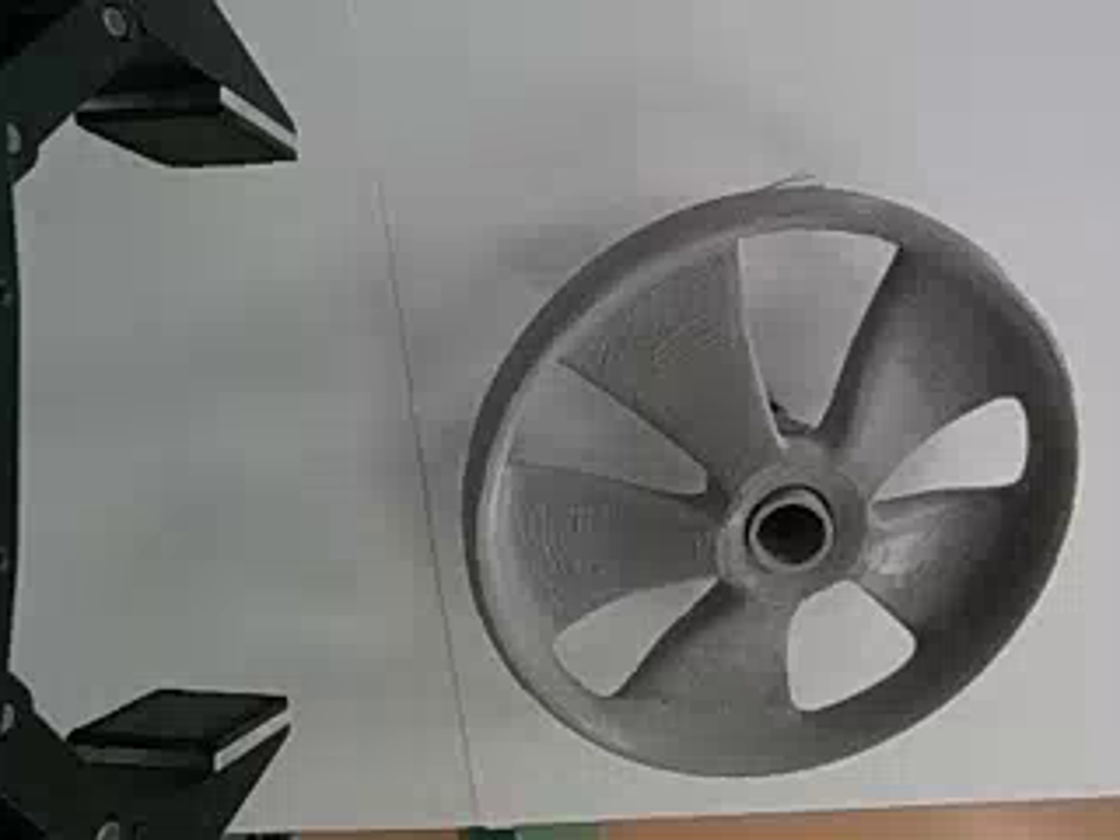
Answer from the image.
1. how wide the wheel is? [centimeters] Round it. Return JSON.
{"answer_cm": 28}
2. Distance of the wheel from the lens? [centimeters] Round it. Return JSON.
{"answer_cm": 34}
